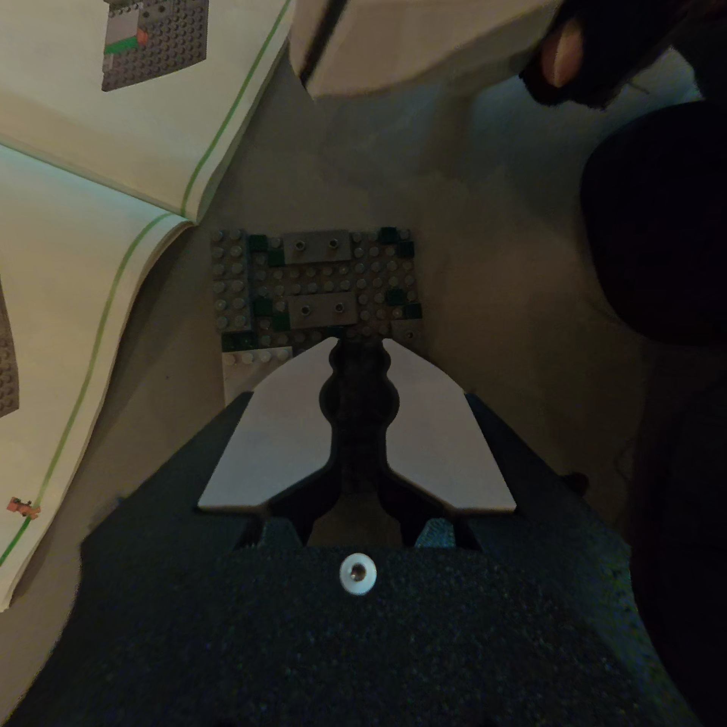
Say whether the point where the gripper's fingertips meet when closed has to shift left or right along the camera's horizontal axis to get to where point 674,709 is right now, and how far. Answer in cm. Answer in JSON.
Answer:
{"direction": "right", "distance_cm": 4.2}

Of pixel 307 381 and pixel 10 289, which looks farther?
pixel 10 289

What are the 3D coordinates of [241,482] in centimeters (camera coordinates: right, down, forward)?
(-2.7, 2.6, 6.7)

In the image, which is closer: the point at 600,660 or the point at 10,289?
the point at 600,660

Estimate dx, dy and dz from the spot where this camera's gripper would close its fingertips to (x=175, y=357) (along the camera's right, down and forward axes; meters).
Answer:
(-0.089, 0.006, 0.004)

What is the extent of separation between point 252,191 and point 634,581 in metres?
0.272

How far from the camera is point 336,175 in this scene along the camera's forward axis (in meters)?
0.161

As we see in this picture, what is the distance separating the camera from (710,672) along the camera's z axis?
11.2 centimetres

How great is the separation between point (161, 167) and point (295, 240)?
7.5cm

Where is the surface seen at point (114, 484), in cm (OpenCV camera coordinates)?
(-11.4, 5.6, 14.0)

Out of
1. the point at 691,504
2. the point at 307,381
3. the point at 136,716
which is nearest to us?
the point at 136,716

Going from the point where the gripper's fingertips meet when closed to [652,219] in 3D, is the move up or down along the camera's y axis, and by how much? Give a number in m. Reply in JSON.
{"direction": "up", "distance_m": 0.063}

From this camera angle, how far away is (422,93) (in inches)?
6.60

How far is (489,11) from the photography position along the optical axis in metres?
0.062

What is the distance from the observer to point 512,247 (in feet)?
0.539

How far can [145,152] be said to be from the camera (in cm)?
15.0

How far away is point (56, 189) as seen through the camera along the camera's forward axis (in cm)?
13.5

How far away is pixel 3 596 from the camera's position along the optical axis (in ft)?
0.424

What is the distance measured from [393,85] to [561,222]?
13.8 centimetres

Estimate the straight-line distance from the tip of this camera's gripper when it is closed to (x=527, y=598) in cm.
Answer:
11.0

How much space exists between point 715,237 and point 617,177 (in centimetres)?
5.5

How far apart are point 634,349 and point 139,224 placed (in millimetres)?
252

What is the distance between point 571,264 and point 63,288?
0.245 m

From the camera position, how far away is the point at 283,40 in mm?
162

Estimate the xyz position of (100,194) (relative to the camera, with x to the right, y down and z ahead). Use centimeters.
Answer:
(-12.1, -7.8, 14.0)

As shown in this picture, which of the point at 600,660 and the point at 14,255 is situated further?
the point at 14,255

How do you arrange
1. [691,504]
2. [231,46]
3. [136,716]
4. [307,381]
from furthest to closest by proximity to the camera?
[231,46] → [691,504] → [307,381] → [136,716]
